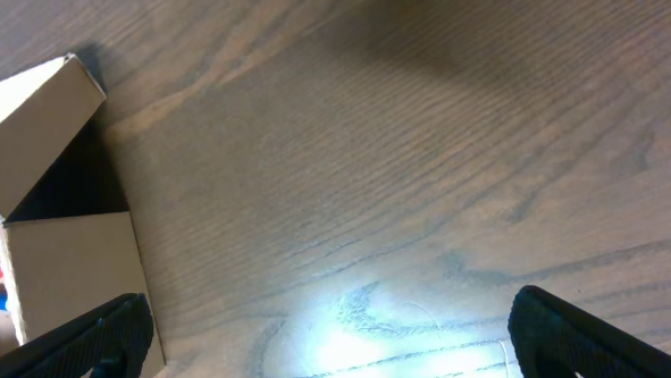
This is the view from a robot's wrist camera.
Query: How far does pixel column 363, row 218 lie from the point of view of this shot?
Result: 25.9 centimeters
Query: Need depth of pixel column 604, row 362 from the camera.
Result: 6.6 centimeters
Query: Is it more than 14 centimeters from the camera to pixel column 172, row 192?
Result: yep
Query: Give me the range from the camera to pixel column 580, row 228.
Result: 23.0 centimeters
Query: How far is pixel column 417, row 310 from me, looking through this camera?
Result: 25.4 centimeters
